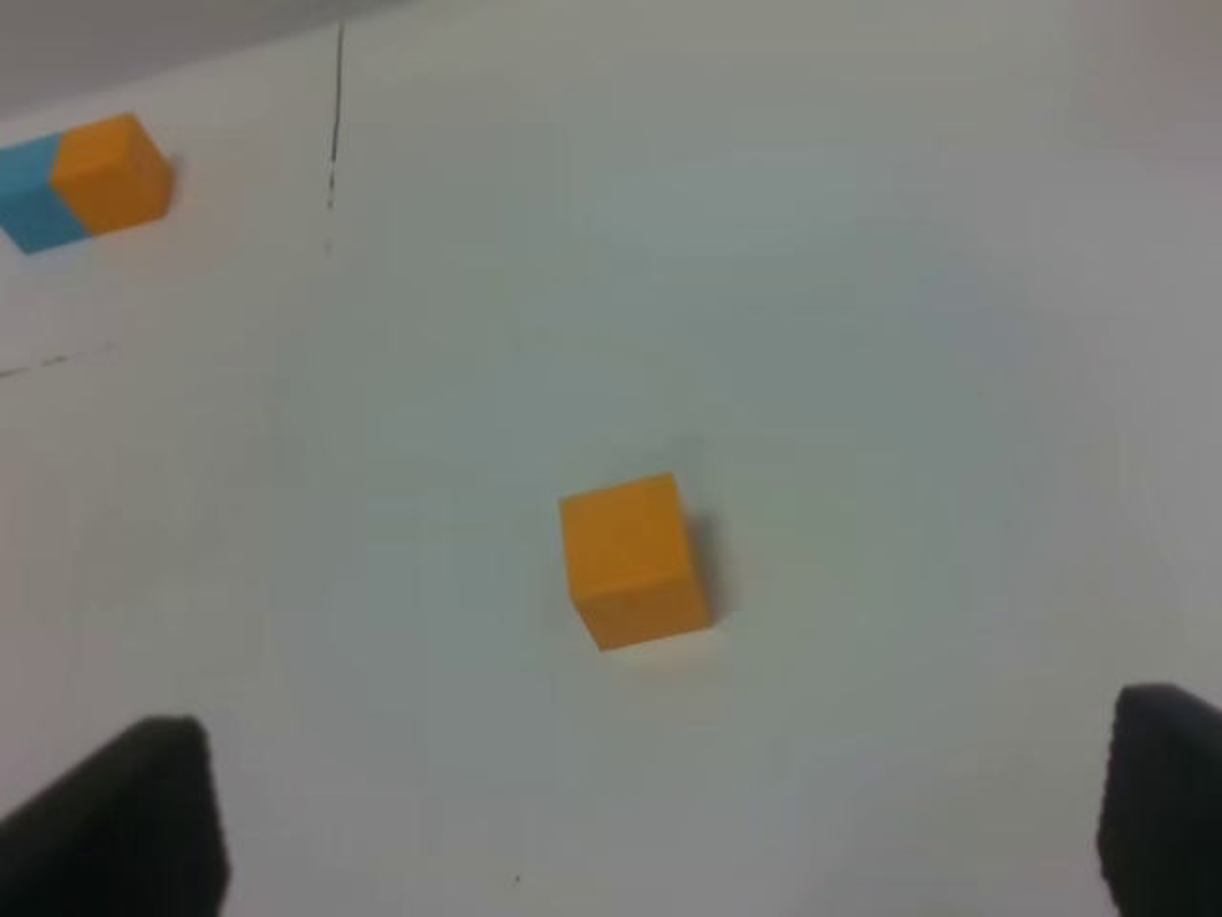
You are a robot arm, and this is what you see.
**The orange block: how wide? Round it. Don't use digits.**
four centimetres

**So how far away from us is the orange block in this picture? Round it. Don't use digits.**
thirty-two centimetres

